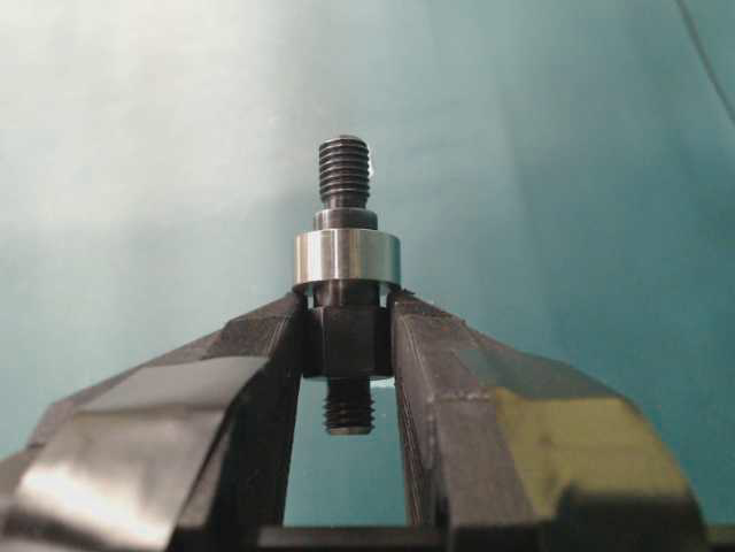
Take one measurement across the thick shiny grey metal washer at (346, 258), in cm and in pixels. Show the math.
Actual size ≈ 2.2 cm
Edge pixels: (295, 260), (399, 256)
Size in the image = √((399 - 295)² + (260 - 256)²) = 104 px
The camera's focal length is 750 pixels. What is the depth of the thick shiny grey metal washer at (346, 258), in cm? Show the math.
Distance = focal length × actual size / size in the image = 750 × 2.2 / 104 = 15.9 cm
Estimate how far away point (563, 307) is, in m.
0.25
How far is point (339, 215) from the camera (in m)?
0.16
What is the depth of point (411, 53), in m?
0.31
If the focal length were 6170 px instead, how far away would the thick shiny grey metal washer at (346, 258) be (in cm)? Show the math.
Distance = focal length × actual size / size in the image = 6170 × 2.2 / 104 = 130.5 cm
